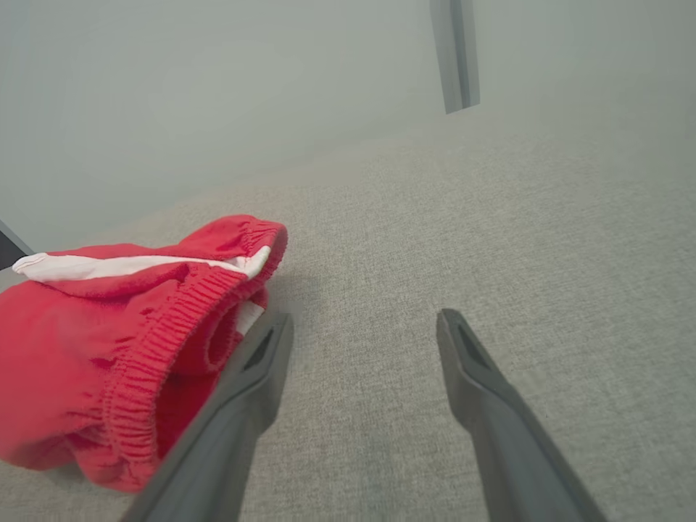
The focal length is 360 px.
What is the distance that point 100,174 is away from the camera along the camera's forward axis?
2.213 feet

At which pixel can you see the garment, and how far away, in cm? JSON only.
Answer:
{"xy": [78, 348], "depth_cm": 13.4}

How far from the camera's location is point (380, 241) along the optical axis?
223 mm

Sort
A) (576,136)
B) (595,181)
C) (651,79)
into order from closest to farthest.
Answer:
1. (595,181)
2. (576,136)
3. (651,79)

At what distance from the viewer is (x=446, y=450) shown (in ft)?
0.424

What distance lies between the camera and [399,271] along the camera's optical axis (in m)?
0.198

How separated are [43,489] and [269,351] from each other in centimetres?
16.9

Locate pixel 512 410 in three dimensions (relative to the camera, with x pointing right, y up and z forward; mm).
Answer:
(33, -30, 71)

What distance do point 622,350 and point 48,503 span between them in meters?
0.255

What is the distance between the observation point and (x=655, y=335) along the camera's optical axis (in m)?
0.133

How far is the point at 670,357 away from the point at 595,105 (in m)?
0.249

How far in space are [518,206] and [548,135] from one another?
10.0cm

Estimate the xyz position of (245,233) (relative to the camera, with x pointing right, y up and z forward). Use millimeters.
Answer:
(-49, 13, 174)

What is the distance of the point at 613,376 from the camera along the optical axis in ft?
0.420

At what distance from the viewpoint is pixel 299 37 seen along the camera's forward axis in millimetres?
555

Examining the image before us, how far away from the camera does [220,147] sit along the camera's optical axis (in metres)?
0.655

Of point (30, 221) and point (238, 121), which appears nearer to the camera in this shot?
point (238, 121)

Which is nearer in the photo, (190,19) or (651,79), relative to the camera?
(651,79)
